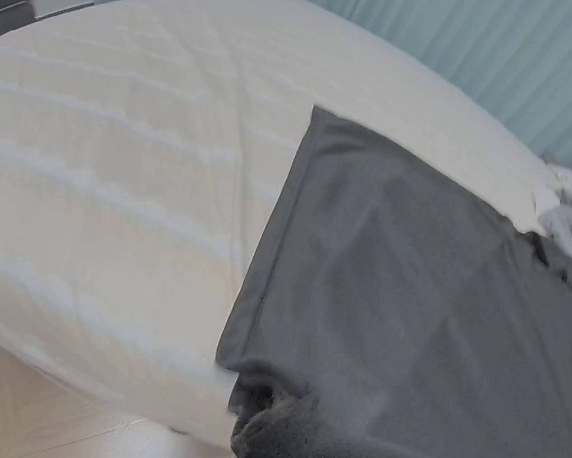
camera to pixel (455,383) distance pls
Reply in plain English. The depth is 17.9 centimeters.
Tell me the distance from the camera to pixel (510,130). Reply in plain English. About 142.7 centimeters from the camera.
Checking: how far is pixel (316,303) from my camera right now? Reply in plain English. The depth is 18.0 centimeters.
